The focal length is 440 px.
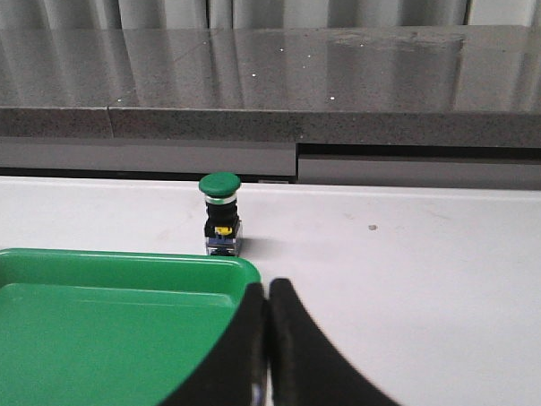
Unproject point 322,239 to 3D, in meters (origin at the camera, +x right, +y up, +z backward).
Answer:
(0.053, -0.037, -0.447)

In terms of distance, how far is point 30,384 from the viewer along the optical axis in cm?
30.1

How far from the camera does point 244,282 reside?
1.190 ft

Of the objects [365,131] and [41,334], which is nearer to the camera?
[41,334]

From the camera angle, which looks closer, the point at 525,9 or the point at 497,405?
the point at 497,405

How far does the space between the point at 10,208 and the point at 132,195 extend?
13.7 cm

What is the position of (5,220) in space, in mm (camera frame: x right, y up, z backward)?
(-293, -20, -489)

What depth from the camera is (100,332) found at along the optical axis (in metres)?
0.342

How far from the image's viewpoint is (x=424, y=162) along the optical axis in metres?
0.528

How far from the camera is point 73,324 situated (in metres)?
0.350

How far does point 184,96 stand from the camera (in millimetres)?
554

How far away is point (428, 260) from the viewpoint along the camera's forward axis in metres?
0.415

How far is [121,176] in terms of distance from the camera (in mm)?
580

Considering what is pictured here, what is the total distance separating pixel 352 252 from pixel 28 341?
0.284 meters

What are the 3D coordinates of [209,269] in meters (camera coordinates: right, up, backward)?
(-0.052, -0.056, -0.375)

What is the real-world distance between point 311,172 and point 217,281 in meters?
0.226

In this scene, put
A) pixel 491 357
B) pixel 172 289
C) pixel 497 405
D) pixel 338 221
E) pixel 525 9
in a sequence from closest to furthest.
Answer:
pixel 497 405 → pixel 491 357 → pixel 172 289 → pixel 338 221 → pixel 525 9

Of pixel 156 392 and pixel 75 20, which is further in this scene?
pixel 75 20

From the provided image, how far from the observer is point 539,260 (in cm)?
41.3

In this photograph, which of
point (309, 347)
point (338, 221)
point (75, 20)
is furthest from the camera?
point (75, 20)

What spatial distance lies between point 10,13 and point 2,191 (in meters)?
0.745

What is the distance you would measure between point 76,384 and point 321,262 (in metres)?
0.222

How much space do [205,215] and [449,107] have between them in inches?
11.70
